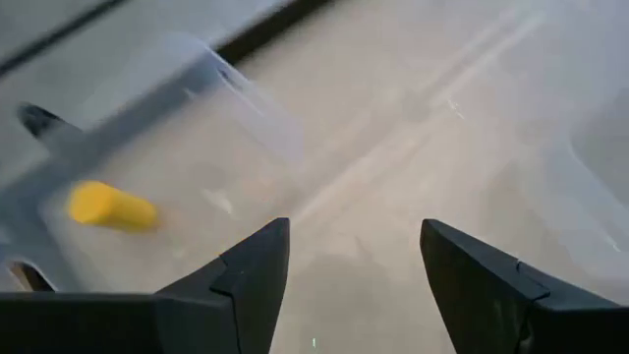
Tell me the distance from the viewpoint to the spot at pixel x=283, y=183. 11.2 in
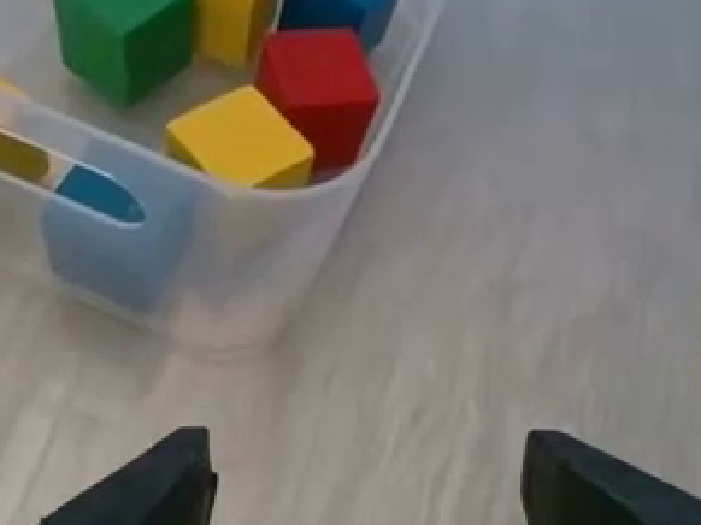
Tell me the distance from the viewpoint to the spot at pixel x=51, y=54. 10.3 in
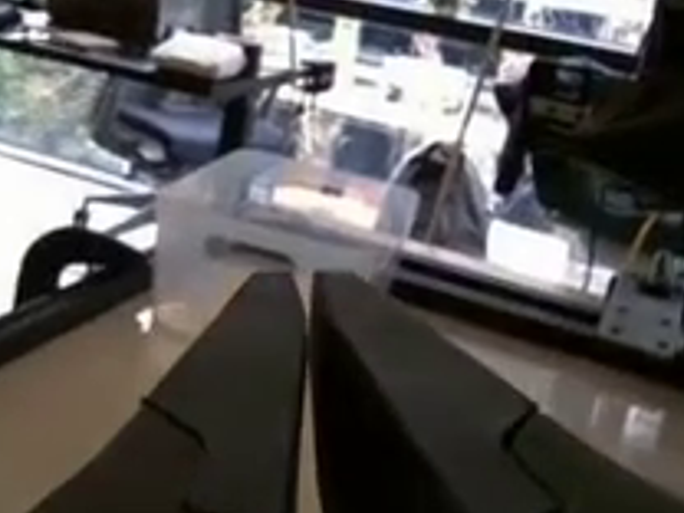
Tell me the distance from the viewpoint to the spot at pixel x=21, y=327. 22.4 in
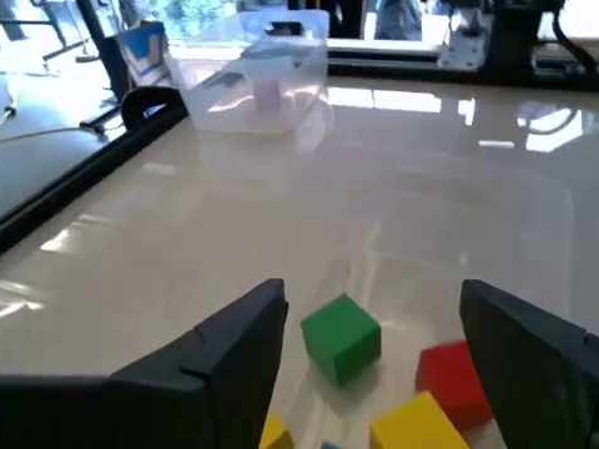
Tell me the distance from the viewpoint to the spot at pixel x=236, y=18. 21.5 in
